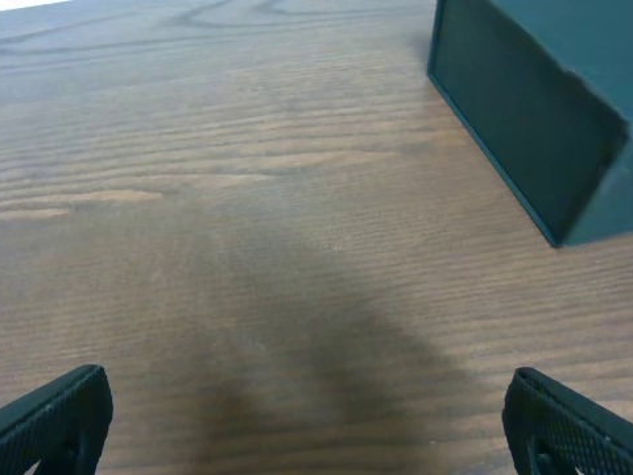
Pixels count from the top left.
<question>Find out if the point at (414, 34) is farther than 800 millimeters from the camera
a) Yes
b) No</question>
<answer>b)</answer>
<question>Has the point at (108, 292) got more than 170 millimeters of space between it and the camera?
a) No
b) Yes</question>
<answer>b)</answer>
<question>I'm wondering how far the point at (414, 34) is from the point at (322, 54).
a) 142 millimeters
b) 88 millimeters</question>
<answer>b)</answer>
